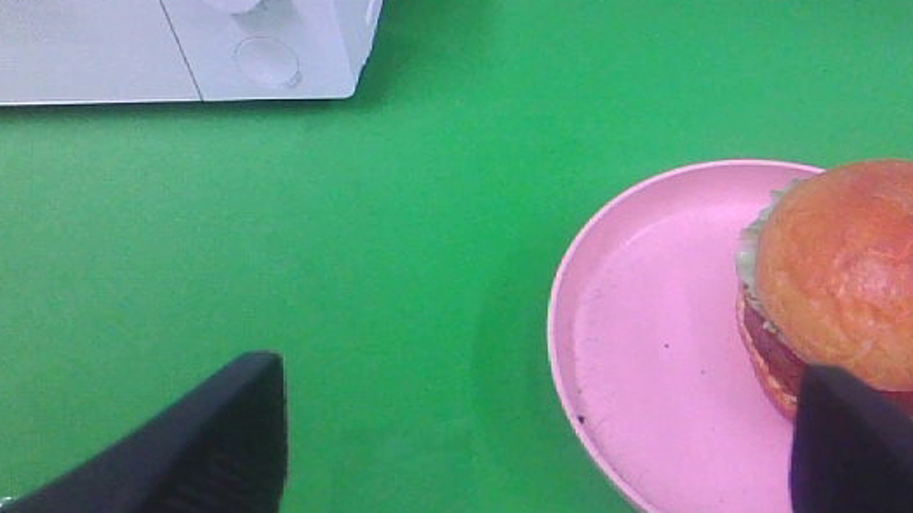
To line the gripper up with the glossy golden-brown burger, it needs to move 12.1 cm right.
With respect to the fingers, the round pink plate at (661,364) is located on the right.
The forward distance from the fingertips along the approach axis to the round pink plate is 23.8 cm.
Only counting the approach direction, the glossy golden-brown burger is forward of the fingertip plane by 17.3 cm.
